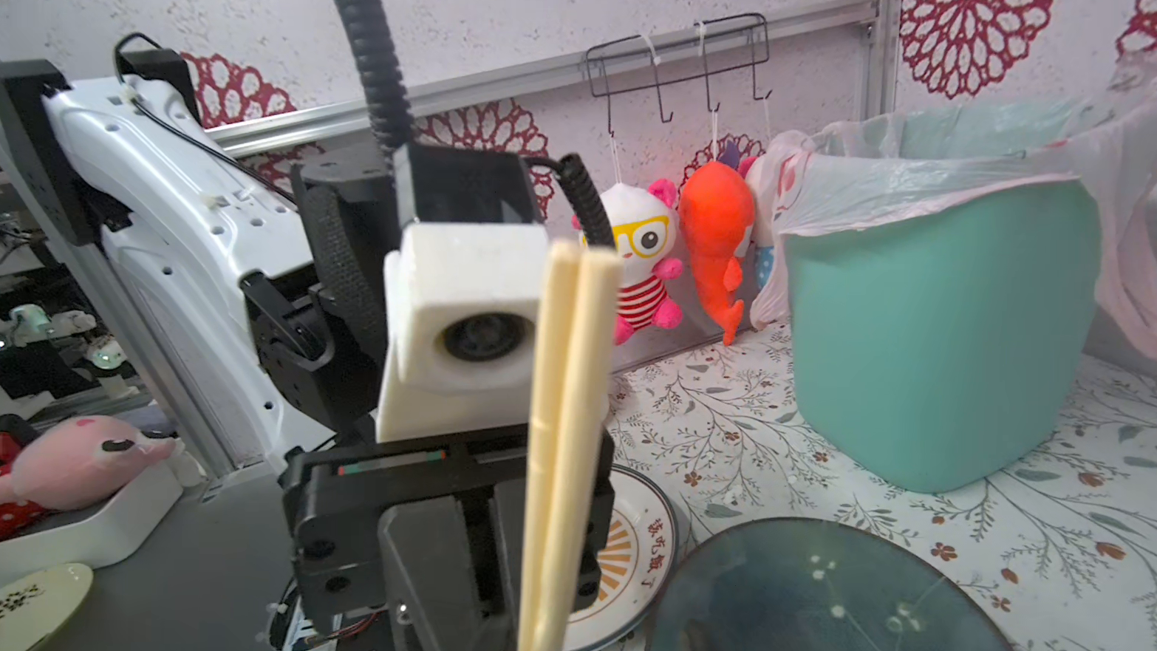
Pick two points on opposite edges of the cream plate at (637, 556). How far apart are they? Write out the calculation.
True span ≈ 14.5 cm
Edge pixels: (605, 644), (651, 482)
Span in pixels = √((651 - 605)² + (644 - 482)²) = 168 px
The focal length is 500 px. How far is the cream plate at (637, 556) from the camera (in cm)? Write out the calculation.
Depth = focal length · true span / span in pixels = 500 · 14.5 / 168 = 43.2 cm
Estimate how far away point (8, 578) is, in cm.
53.6
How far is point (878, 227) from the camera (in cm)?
34.4
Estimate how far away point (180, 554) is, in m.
0.551
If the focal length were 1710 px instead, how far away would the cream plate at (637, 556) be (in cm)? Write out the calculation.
Depth = focal length · true span / span in pixels = 1710 · 14.5 / 168 = 147.6 cm
